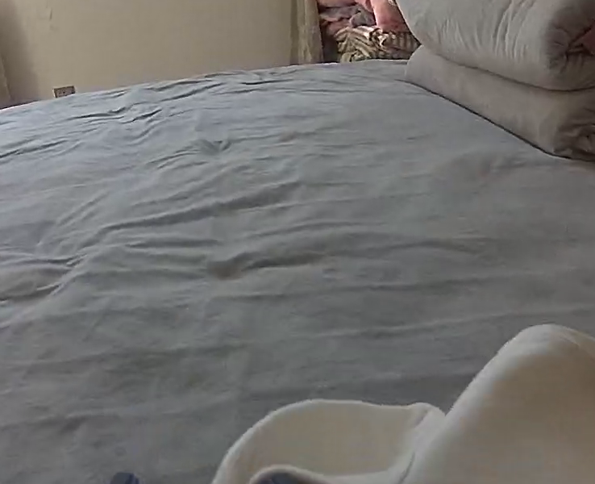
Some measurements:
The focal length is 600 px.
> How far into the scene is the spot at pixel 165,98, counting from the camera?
126.3 cm
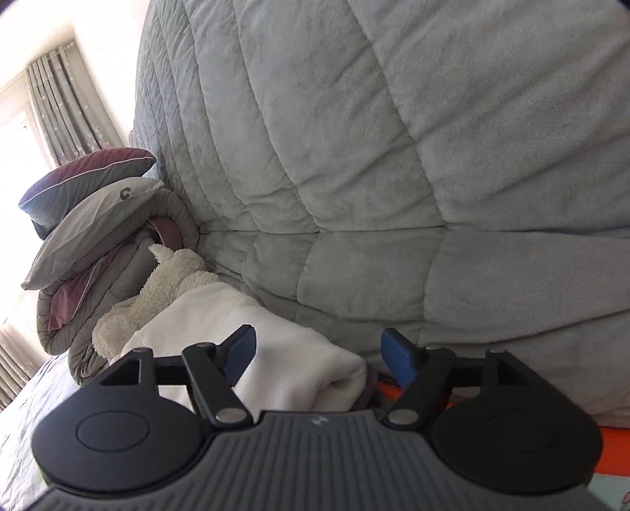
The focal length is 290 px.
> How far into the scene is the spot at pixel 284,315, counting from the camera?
30.0 cm
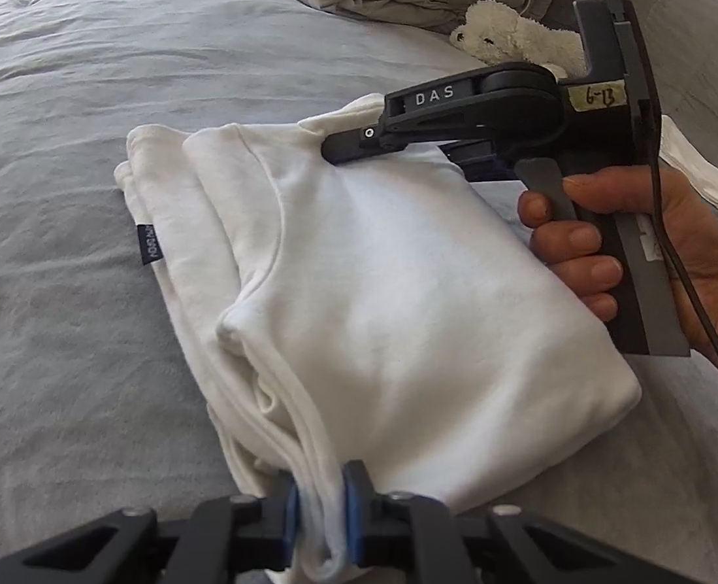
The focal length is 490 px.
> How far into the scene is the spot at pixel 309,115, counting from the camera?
37.7 cm
